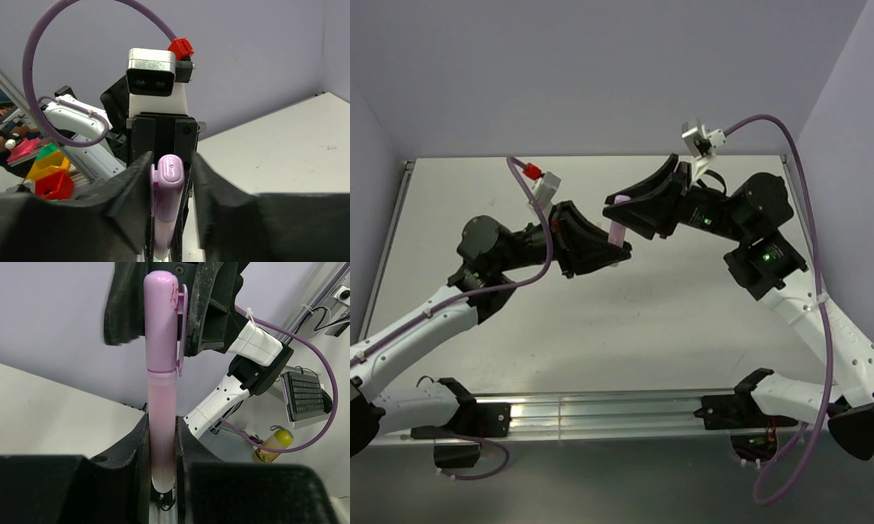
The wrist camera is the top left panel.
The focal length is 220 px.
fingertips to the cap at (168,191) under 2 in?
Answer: yes
